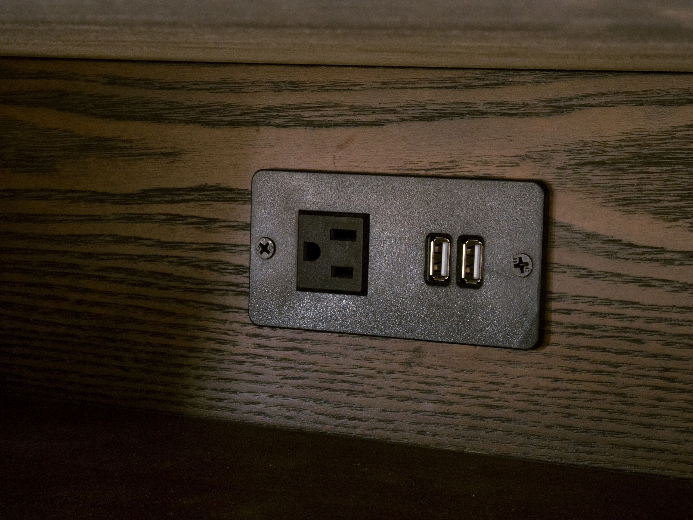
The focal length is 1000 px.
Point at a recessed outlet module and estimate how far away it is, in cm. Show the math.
Location: (399, 256)
Edge pixels: (251, 244), (544, 268)
Apparent size = √((544 - 251)² + (268 - 244)²) = 294 px
Physical size ≈ 9.7 cm
Distance = focal length × physical size / apparent size = 1000 × 9.7 / 294 = 33.0 cm
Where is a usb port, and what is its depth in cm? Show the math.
Location: (470, 261)
Edge pixels: (469, 286), (471, 236)
Apparent size = √((471 - 469)² + (286 - 236)²) = 50 px
Physical size ≈ 1.7 cm
Distance = focal length × physical size / apparent size = 1000 × 1.7 / 50 = 34.0 cm
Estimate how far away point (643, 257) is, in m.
0.314
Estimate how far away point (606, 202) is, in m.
0.315
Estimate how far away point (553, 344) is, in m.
0.322
